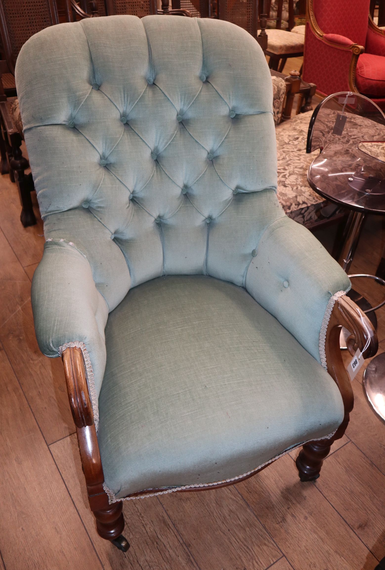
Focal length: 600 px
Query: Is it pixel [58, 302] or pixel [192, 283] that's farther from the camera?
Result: pixel [192, 283]
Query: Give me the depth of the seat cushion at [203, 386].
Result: 1.22 meters
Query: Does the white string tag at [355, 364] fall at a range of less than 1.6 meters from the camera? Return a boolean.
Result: true
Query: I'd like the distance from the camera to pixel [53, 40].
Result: 1.27 meters
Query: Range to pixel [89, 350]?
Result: 1.13 meters
